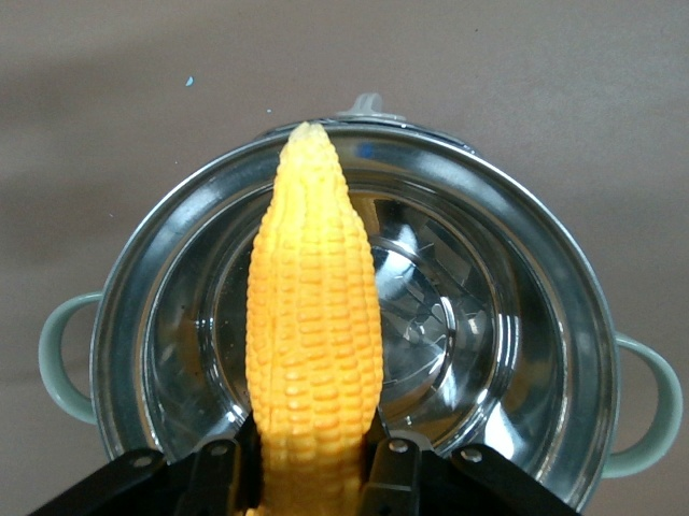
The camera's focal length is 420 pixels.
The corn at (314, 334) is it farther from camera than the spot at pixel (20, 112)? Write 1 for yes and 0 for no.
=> 0
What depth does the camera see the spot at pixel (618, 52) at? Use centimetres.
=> 28.4 cm
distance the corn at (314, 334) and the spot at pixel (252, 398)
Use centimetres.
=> 2.8 cm
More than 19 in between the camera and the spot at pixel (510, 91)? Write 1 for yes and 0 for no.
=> 0
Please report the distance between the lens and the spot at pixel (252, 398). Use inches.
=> 4.7 in
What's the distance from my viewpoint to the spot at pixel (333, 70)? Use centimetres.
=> 29.7 cm
